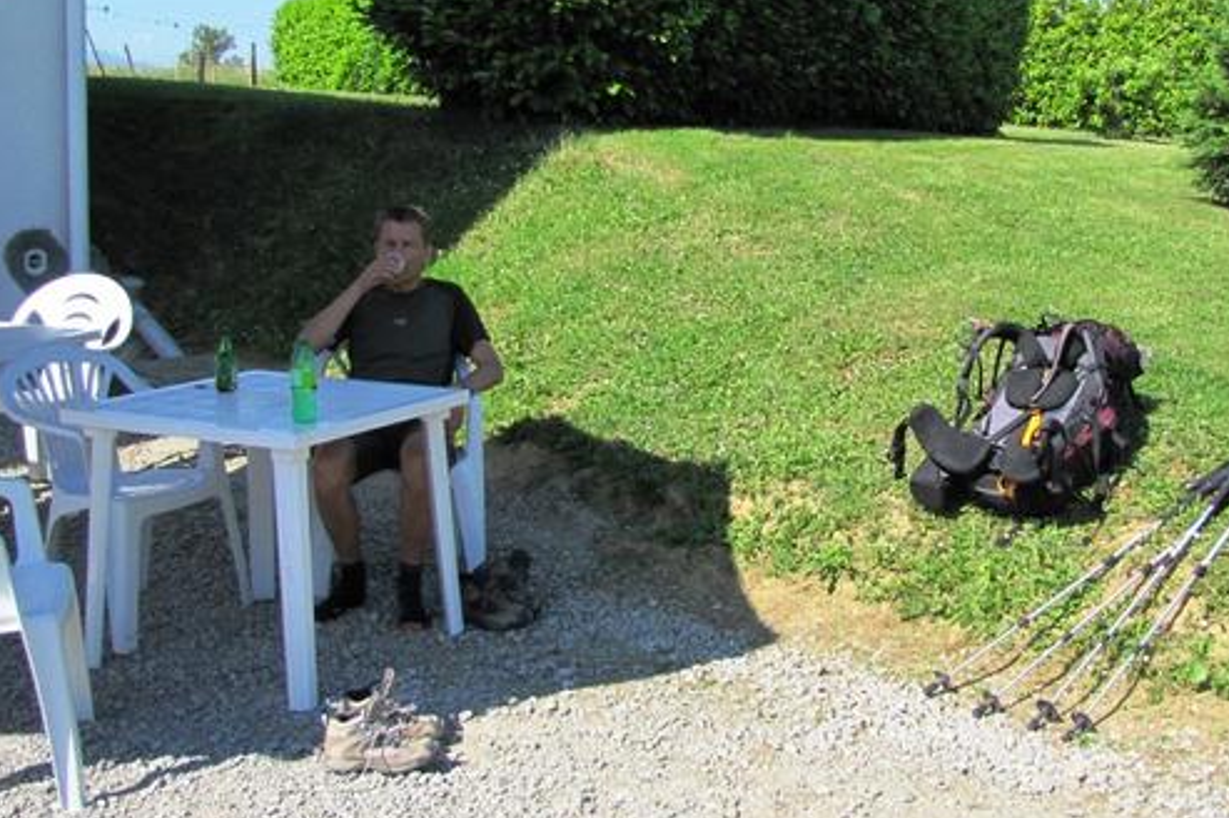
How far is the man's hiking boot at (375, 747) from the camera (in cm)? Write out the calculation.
Opposite edges: (321, 746), (444, 748)
Physical span ≈ 31.4 cm
Span in the image = √((444 − 321)² + (748 − 746)²) = 123 px
Focal length ≈ 1420 px
Distance = focal length × physical span / span in the image = 1420 × 31.4 / 123 = 362.5 cm
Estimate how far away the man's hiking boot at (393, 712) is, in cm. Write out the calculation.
Opposite edges: (327, 711), (446, 721)
Physical span ≈ 31.7 cm
Span in the image = √((446 − 327)² + (721 − 711)²) = 119 px
Distance = focal length × physical span / span in the image = 1420 × 31.7 / 119 = 378.3 cm
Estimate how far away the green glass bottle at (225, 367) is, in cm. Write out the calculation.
Opposite edges: (225, 335), (225, 394)
Physical span ≈ 17.9 cm
Span in the image = 394 − 335 = 59 px
Distance = focal length × physical span / span in the image = 1420 × 17.9 / 59 = 430.8 cm
